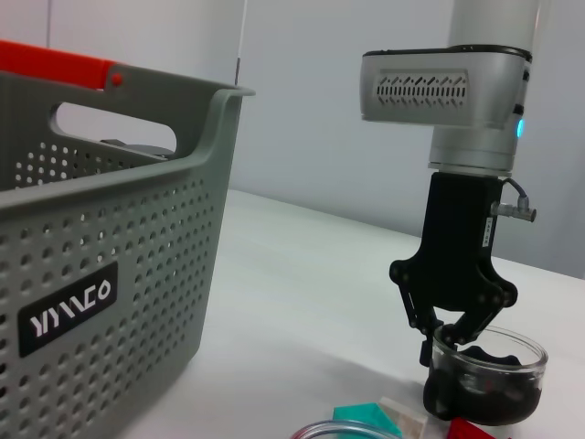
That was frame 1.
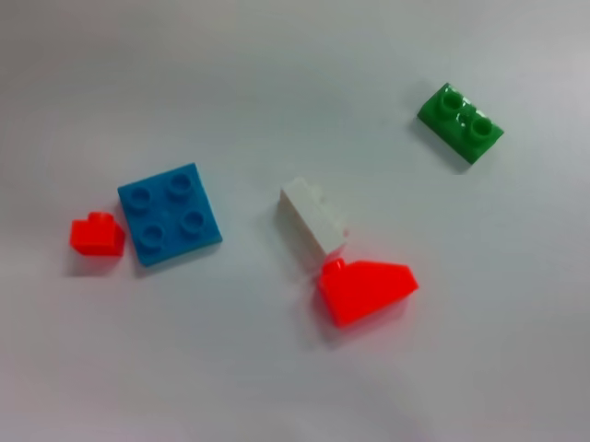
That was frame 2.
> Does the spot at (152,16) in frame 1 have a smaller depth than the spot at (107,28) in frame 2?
Nope
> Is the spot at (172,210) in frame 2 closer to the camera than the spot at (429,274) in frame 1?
Yep
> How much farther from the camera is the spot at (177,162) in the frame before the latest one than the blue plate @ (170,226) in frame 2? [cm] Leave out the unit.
7.1
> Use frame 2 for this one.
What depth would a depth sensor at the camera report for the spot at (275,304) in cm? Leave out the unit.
21.3
